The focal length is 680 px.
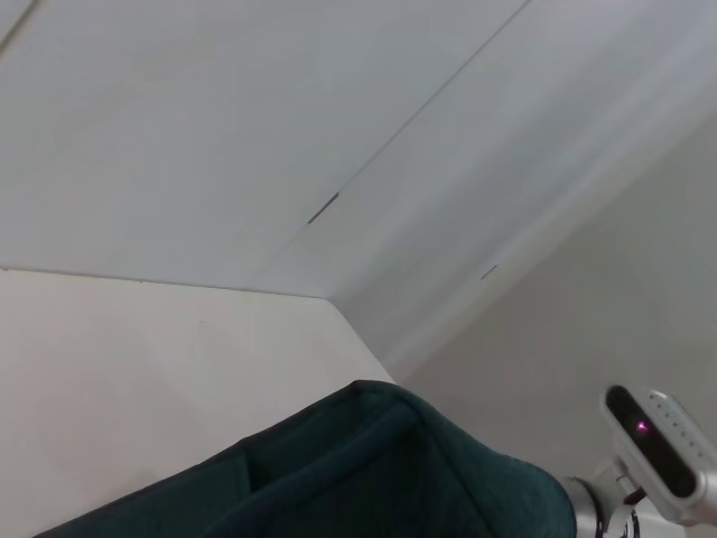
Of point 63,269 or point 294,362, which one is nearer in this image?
point 63,269

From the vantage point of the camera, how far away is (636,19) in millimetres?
784

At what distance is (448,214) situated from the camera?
92.6 centimetres

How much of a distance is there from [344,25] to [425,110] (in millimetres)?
185

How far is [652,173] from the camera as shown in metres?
1.578

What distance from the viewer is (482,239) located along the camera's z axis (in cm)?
113.5

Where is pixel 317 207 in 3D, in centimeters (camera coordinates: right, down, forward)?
(-3.3, -6.3, 66.6)

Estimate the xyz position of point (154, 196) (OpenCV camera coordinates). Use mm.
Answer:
(-143, -55, 495)

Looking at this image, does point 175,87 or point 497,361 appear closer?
point 175,87

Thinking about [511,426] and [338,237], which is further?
[511,426]

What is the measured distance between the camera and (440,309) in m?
1.373

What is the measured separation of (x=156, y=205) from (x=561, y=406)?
4.514 ft

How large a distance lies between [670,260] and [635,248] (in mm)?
79

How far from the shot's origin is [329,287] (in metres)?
0.869

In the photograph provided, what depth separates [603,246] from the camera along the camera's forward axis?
1.618 metres

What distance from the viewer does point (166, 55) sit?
39.6 cm

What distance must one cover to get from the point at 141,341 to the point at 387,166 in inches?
11.87

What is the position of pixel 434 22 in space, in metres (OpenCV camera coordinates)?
(0.064, -0.195, 0.537)

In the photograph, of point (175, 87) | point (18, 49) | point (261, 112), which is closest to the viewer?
point (18, 49)

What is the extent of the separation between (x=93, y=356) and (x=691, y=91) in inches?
44.60

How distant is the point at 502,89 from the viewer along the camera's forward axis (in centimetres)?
71.0

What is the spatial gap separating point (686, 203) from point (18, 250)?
1.486 metres

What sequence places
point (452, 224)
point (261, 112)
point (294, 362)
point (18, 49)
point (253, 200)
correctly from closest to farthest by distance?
point (18, 49)
point (261, 112)
point (253, 200)
point (294, 362)
point (452, 224)
